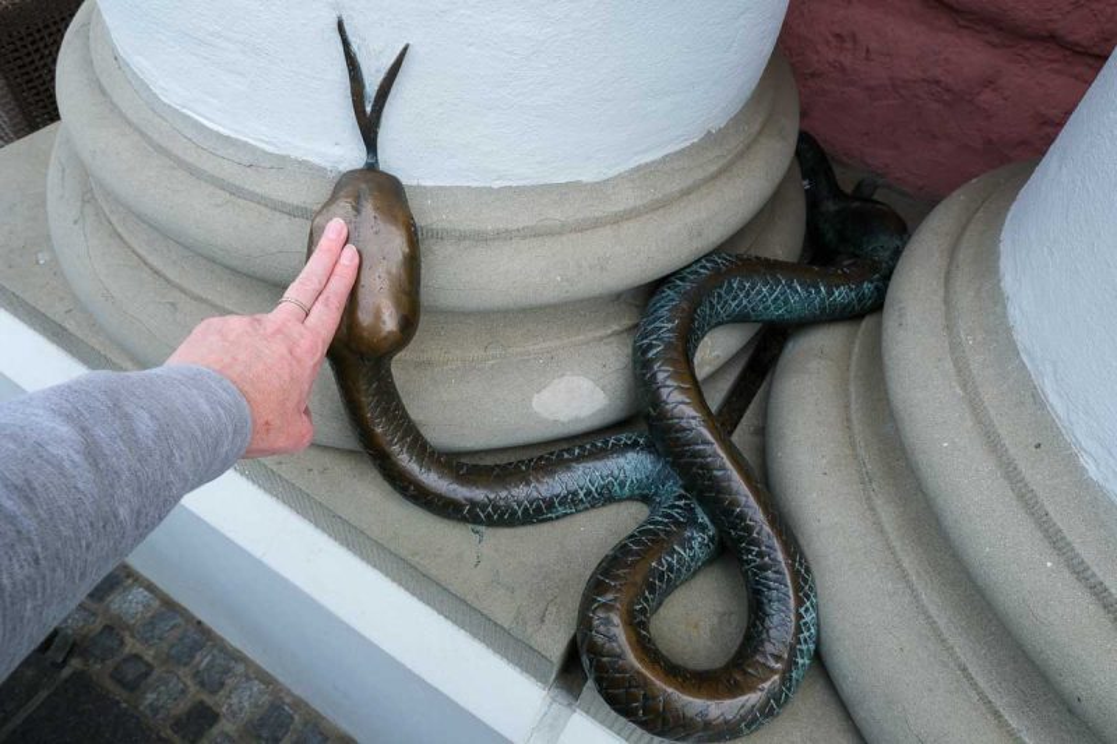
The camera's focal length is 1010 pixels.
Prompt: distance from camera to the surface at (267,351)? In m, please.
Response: Around 0.628 m.

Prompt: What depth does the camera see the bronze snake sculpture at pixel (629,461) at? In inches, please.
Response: It's about 33.6 in away.

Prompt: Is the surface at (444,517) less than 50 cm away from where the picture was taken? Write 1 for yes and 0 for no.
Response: 0

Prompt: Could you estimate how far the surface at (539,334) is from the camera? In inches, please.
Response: 34.3 in from the camera.

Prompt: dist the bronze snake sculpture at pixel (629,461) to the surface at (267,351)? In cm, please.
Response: Around 34.2 cm, point to point.

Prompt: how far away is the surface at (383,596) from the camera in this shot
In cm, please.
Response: It's roughly 84.8 cm from the lens.

